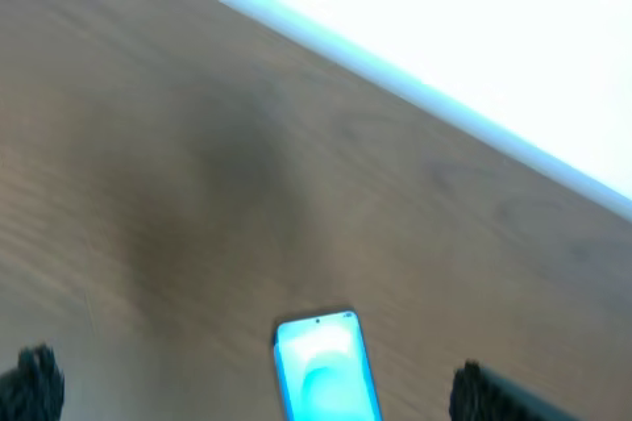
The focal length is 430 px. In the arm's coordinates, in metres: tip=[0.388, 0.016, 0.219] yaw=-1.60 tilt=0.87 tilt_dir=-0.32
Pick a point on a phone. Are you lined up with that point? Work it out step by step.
Phone: at (333, 413)
Spot straight below the gripper: (148, 394)
Error right in the picture ≈ 0.137 m
Error up in the picture ≈ -0.012 m
Picture right, in the arm's axes = (cos(yaw), sin(yaw)) = (cos(-1.60), sin(-1.60)) = (-0.029, -1.000)
Picture up, in the arm's axes = (-sin(yaw), cos(yaw)) = (1.000, -0.029)
Move = error right × picture right + error up × picture up = 0.137 × (-0.029, -1.000) + (-0.012) × (1.000, -0.029) = (-0.016, -0.137) m
Goal = tip + move = (0.388, 0.016) + (-0.016, -0.137) = (0.372, -0.121) m
Length of the move = √((-0.016)² + (-0.137)²) = 0.138 m
Lined up (within 0.02 m)? 0.138 ≥ 0.02, so no
